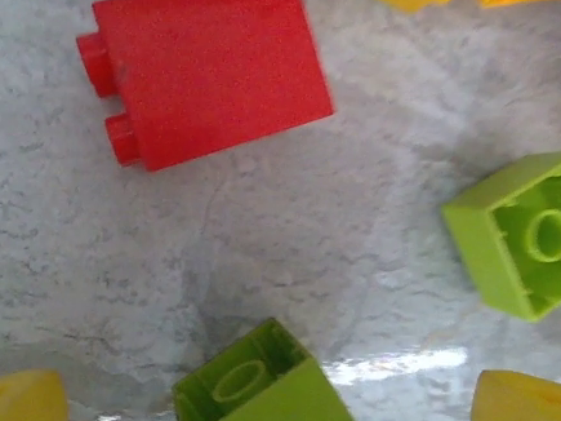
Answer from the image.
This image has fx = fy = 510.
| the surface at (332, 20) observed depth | 13.1 centimetres |
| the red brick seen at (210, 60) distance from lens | 9.3 centimetres |
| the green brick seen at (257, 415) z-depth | 9.9 centimetres |
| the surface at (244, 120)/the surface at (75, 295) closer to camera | the surface at (244, 120) |
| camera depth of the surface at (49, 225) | 11.6 centimetres |
